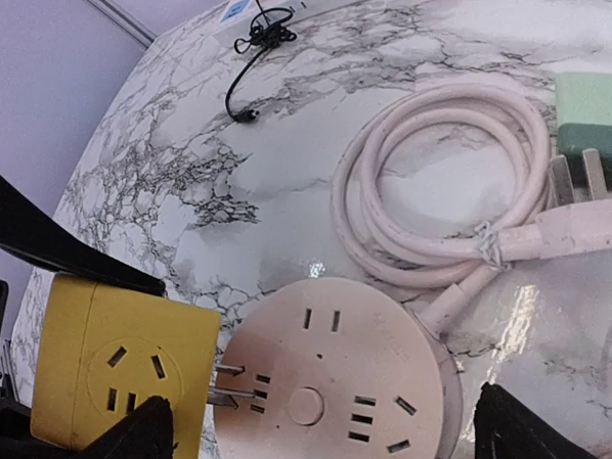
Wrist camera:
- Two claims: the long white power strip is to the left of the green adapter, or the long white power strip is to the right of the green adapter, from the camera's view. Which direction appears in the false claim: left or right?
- Right
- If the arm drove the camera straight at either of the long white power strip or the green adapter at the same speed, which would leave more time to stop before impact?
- The long white power strip
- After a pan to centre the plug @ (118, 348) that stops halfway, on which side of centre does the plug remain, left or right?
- Left
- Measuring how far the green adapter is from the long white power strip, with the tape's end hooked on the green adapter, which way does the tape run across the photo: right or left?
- Left
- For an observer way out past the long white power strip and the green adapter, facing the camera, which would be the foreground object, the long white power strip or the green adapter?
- The long white power strip
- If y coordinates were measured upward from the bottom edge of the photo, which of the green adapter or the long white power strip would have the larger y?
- The long white power strip
